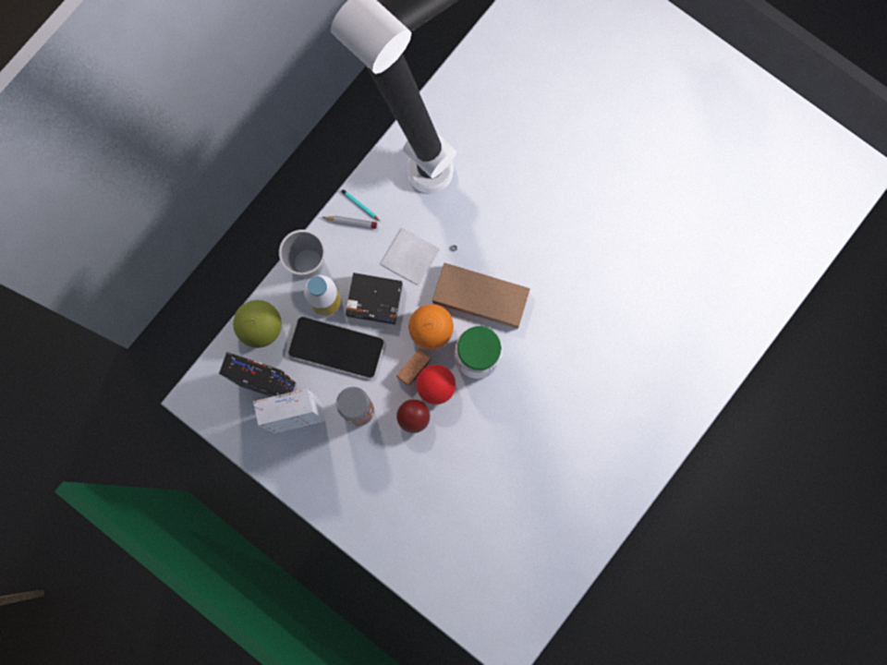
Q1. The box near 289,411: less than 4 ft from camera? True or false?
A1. false

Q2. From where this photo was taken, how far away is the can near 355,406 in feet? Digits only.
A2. 5.6

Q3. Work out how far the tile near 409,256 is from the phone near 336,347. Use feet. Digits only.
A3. 0.7

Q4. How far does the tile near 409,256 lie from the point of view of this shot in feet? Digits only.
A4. 6.2

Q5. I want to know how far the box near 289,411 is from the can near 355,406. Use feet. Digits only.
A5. 0.3

